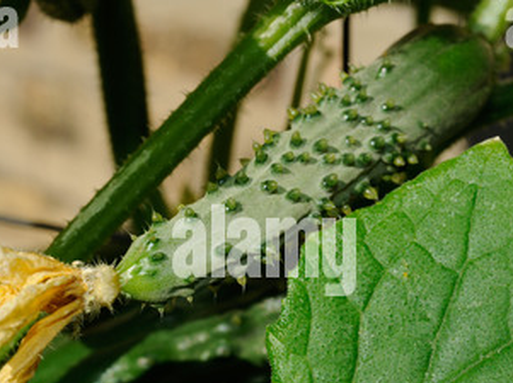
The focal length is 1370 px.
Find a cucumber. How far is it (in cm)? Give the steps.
Position in the image: (326, 159)
Edge pixels: (125, 291), (489, 46)
Apparent size = sqrt((489 - 125)^2 + (291 - 46)^2) = 439 px
Physical size: about 8.7 cm
Distance from the camera = focal length * physical size / apparent size = 1370 * 8.7 / 439 = 27.2 cm
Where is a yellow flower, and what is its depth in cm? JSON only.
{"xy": [5, 307], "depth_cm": 23.5}
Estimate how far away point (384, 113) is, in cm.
27.3
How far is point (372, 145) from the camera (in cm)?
26.9
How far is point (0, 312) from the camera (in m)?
0.234
